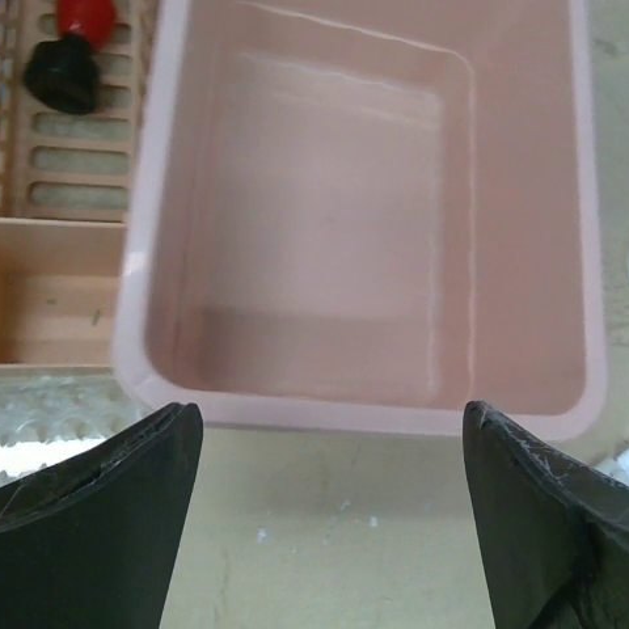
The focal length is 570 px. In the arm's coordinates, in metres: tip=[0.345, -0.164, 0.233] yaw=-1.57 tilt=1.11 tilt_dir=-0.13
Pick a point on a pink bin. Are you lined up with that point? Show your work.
Pink bin: pixel (361, 287)
Where the gripper would land if lowered vertically: (287, 432)
Error right in the image ≈ 0.068 m
Error up in the image ≈ 0.108 m
Image right, in the arm's axes = (cos(yaw), sin(yaw)) = (cos(-1.57), sin(-1.57)) = (0.001, -1.000)
Image up, in the arm's axes = (-sin(yaw), cos(yaw)) = (1.000, 0.001)
Move = error right * image right + error up * image up = 0.068 * (0.001, -1.000) + 0.108 * (1.000, 0.001) = (0.108, -0.068) m
Goal = tip + move = (0.345, -0.164) + (0.108, -0.068) = (0.453, -0.232) m
Distance to move = sqrt(0.108^2 + (-0.068)^2) = 0.128 m
Lined up (within 0.02 m)? 0.128 >= 0.02, so no
